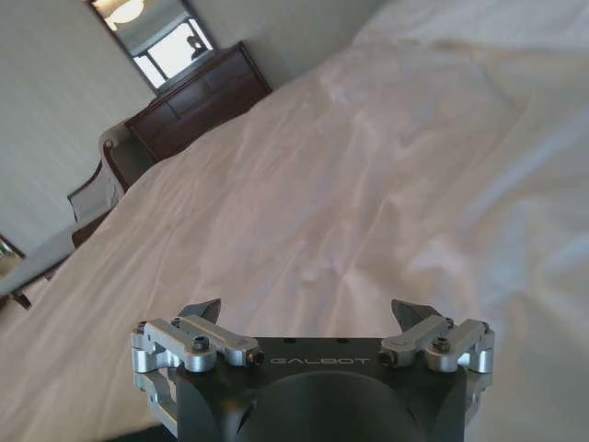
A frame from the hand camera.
Operator: Which one is more distant from the lens: the point at [427, 113] or the point at [558, 163]?
Robot: The point at [427, 113].
Operator: I'd like to know the distance between the point at [315, 94] and the point at [379, 195]. [centimetres]
Robot: ~65.3 cm.
Operator: So how far away from us is the point at [14, 234] in this picture, in centimetres?
Robot: ~379.4 cm.
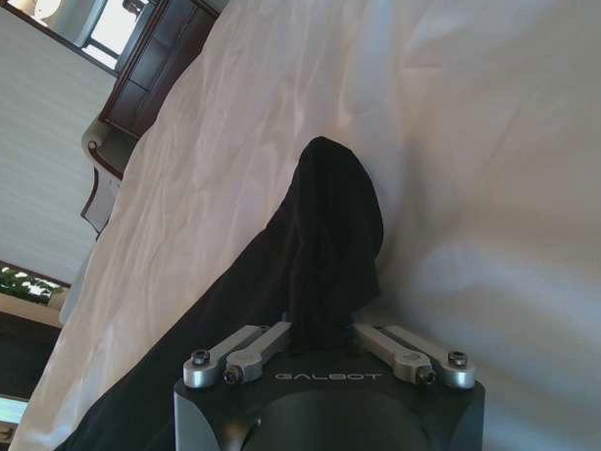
Operator: Which one is more distant from the lens: the point at [483, 83] or the point at [29, 233]?
Robot: The point at [29, 233].
Operator: I'd like to know the distance between the point at [111, 35] and the point at [484, 52]. [centimetres]
Robot: ~352.1 cm.
Operator: So how far away from us is the point at [111, 35] in this picture, in centimetres?
Robot: ~301.3 cm.
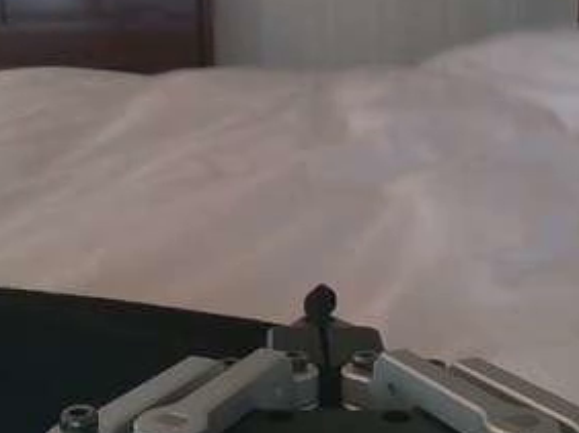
Operator: Which one is more distant from the lens: the point at [450, 72] or the point at [378, 198]?
Robot: The point at [450, 72].
Operator: I'd like to know the distance between the point at [387, 48] and the point at [378, 263]. [centimetres]
Robot: ~306.1 cm.
Operator: So how far away from us is the point at [87, 21] in this picture, in centimetres?
Robot: ~286.4 cm.
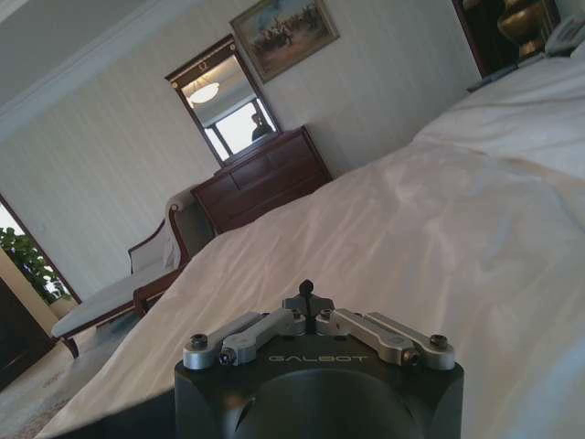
Operator: Which one is more distant from the lens: the point at [389, 99] or the point at [473, 184]?
Robot: The point at [389, 99].
Operator: I'd like to know the distance between the point at [389, 99] and the point at [293, 124]. [centimetres]
Robot: ~91.0 cm.
Operator: So how far away from us is the point at [159, 46] in this picture, in centimetres?
Robot: ~329.3 cm.
